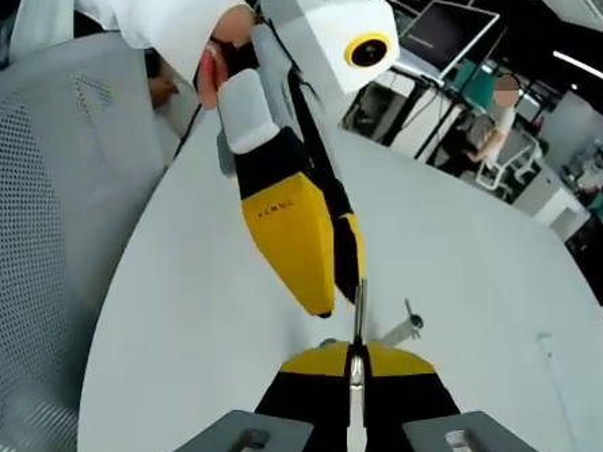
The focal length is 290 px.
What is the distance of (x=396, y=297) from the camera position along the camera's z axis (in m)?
0.30

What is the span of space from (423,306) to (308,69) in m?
0.27

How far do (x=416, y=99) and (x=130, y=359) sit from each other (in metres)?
0.91

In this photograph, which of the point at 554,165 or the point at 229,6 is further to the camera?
the point at 554,165

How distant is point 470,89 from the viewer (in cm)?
142.5

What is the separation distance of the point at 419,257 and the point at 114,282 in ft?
1.15

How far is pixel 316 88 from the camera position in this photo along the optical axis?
0.16 metres

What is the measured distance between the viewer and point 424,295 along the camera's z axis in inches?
12.25

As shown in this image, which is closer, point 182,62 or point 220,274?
point 182,62

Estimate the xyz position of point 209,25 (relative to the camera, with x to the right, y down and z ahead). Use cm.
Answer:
(-6.3, -12.5, 14.3)

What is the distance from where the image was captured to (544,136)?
3.64 metres

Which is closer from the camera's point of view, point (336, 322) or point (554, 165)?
point (336, 322)

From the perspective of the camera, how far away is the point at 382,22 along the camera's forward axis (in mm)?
122

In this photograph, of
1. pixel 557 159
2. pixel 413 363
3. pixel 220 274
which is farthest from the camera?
pixel 557 159

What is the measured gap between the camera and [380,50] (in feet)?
0.45

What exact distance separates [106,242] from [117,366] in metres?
0.12

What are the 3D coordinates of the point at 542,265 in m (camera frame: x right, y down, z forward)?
(0.578, 0.105, 0.515)

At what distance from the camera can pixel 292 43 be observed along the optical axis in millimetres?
126

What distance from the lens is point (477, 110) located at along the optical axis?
144.6 centimetres

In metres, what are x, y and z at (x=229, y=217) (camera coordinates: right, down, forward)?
(-0.075, -0.009, 0.294)

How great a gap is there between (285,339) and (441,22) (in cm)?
85.7

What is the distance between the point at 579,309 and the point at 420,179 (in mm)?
562

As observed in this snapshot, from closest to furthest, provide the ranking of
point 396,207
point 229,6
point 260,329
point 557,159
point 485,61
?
point 229,6, point 260,329, point 396,207, point 485,61, point 557,159
